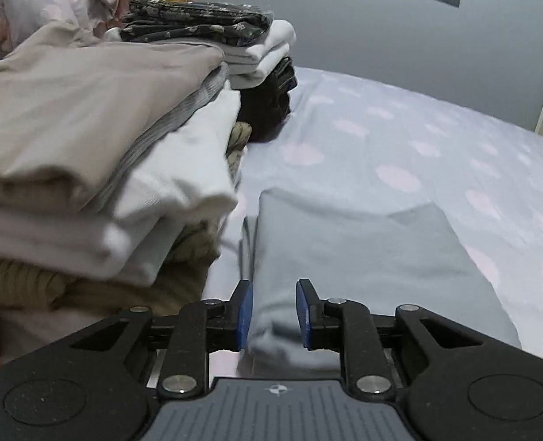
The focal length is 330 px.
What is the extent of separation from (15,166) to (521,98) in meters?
2.354

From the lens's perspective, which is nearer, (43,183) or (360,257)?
(43,183)

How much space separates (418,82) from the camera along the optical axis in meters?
1.717

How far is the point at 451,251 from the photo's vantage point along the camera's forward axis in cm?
27.3

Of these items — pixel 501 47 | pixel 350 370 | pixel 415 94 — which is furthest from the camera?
pixel 501 47

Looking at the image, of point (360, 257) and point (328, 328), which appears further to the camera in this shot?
point (360, 257)

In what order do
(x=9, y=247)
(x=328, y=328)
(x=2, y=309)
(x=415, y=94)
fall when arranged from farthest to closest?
(x=415, y=94)
(x=2, y=309)
(x=9, y=247)
(x=328, y=328)

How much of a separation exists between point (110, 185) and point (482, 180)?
0.595m

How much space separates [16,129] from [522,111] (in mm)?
2376

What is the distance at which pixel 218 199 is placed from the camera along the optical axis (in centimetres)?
15.5

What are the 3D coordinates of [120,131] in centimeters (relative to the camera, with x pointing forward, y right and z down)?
(13.1, -6.7, -3.9)

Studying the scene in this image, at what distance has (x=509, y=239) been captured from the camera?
1.212 ft

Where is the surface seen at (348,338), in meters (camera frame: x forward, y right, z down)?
(0.080, 0.020, 0.031)

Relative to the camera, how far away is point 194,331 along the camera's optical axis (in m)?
0.084

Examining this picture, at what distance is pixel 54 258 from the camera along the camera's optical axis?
139 mm

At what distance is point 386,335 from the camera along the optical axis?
0.090 metres

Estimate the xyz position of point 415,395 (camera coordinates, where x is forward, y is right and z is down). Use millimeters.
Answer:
(54, 28, 35)

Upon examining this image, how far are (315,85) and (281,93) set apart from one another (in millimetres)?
427

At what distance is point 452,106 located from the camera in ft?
3.397

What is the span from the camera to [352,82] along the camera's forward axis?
1006 millimetres

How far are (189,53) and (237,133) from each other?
112 mm

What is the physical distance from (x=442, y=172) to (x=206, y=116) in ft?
1.422

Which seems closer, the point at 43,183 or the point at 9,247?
the point at 43,183
